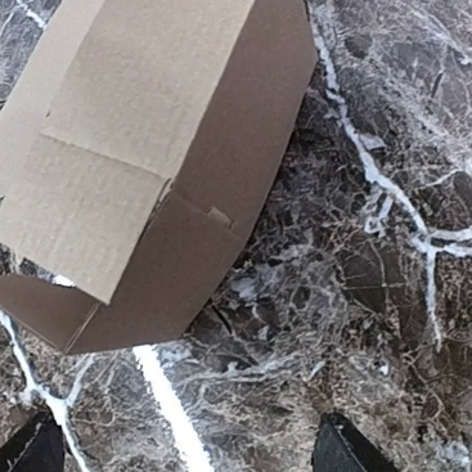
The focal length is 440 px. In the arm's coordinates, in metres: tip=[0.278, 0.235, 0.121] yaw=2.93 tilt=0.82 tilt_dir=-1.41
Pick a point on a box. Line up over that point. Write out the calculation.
Box: pixel (136, 144)
Where the gripper would land: (277, 389)
Error right in the image ≈ -0.020 m
Error up in the image ≈ 0.081 m
Image right, in the arm's axes = (cos(yaw), sin(yaw)) = (cos(2.93), sin(2.93)) = (-0.978, 0.210)
Image up, in the arm's axes = (-sin(yaw), cos(yaw)) = (-0.210, -0.978)
Move = error right × image right + error up × image up = -0.020 × (-0.978, 0.210) + 0.081 × (-0.210, -0.978) = (0.003, -0.083) m
Target = tip + move = (0.278, 0.235) + (0.003, -0.083) = (0.281, 0.152) m
Distance to move = √(0.003² + (-0.083)²) = 0.083 m
Lined up before the move (within 0.02 m)? 0.083 ≥ 0.02, so no
